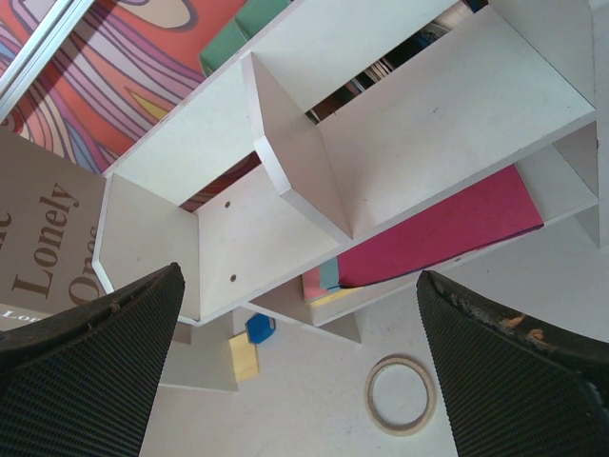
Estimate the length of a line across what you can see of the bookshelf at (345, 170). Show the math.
Physical size ≈ 43.7 cm
Endpoints: (108, 170), (601, 170)
Size in the image = 601 - 108 = 493 px
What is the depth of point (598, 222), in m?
0.365
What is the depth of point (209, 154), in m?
0.383
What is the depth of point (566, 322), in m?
0.405
